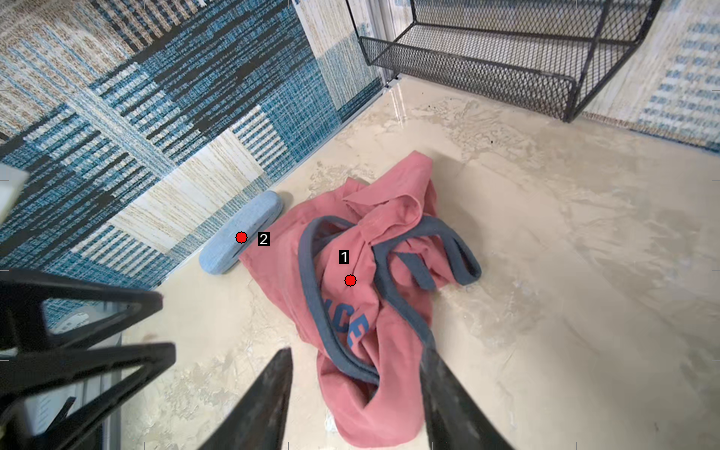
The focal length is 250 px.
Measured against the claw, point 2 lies left.
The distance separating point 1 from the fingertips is 16.5 centimetres.
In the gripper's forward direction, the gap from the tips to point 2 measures 28.8 centimetres.
